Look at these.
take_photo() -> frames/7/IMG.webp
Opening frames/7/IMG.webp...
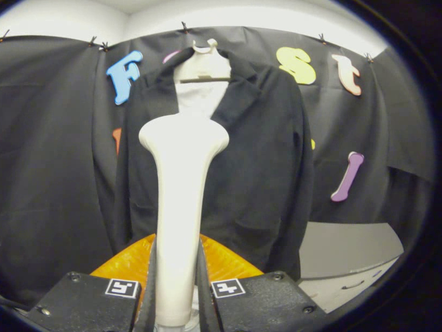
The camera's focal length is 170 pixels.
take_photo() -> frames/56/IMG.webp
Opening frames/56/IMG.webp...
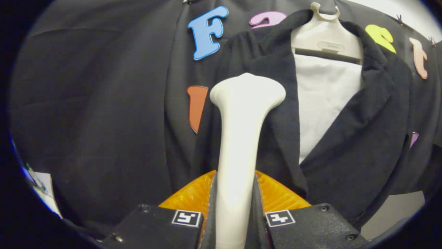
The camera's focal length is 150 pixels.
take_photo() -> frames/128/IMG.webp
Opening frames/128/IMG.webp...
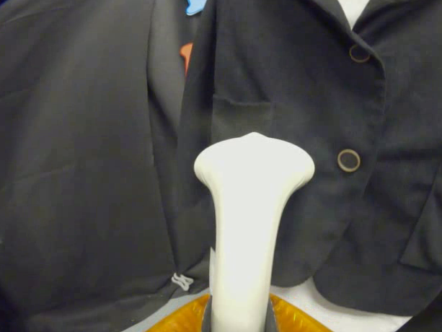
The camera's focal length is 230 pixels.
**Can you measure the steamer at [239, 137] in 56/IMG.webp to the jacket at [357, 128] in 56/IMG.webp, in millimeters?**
about 163 millimeters

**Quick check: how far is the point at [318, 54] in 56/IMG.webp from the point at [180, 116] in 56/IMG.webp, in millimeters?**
about 737 millimeters

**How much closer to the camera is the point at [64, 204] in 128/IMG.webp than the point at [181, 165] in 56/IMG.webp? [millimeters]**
212 millimeters

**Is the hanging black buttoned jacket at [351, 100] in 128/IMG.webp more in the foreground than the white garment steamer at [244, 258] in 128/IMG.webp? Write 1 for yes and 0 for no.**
0

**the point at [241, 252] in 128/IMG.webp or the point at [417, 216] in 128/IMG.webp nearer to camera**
the point at [241, 252] in 128/IMG.webp

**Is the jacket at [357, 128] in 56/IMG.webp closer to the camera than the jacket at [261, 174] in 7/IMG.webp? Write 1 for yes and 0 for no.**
1

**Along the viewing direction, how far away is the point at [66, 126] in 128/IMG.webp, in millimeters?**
about 636 millimeters

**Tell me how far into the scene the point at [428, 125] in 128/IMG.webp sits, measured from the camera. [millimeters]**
about 132 millimeters

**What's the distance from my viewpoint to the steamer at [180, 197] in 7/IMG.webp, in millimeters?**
about 125 millimeters

